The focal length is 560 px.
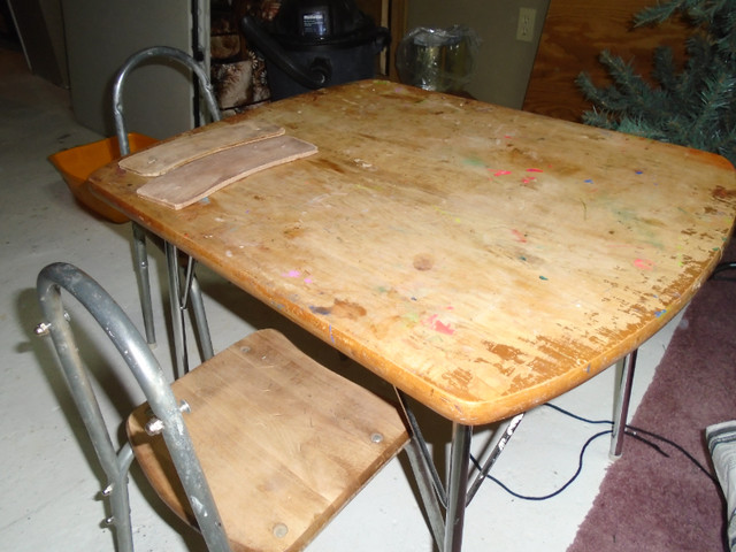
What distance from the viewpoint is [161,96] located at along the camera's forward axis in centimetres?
236

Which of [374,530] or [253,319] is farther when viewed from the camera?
[253,319]

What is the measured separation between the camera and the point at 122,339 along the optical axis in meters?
0.47

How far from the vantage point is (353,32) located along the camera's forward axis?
6.78 feet

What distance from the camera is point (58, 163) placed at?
6.72 feet

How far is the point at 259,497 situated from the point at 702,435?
1128mm

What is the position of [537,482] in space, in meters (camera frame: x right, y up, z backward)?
(0.37, -0.45, -1.22)

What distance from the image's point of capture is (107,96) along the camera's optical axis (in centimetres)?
266

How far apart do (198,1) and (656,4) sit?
1611mm

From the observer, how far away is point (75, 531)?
44.1 inches

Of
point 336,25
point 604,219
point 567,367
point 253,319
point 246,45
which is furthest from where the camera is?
point 246,45

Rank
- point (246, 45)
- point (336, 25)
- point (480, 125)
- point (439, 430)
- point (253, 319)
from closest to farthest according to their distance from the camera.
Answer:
point (480, 125) → point (439, 430) → point (253, 319) → point (336, 25) → point (246, 45)

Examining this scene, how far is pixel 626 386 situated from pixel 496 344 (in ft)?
2.35

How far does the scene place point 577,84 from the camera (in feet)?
6.72

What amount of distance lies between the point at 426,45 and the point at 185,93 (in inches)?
41.7

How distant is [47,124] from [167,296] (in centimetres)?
181

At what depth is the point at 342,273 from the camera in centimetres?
69

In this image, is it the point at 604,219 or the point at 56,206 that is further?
the point at 56,206

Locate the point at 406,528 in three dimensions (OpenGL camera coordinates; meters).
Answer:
(0.08, -0.52, -1.13)

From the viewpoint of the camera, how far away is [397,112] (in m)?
1.17

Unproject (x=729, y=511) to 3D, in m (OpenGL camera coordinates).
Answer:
(0.72, -0.47, -1.11)

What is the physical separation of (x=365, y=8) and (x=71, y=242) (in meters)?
1.91

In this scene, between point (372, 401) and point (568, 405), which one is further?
point (568, 405)
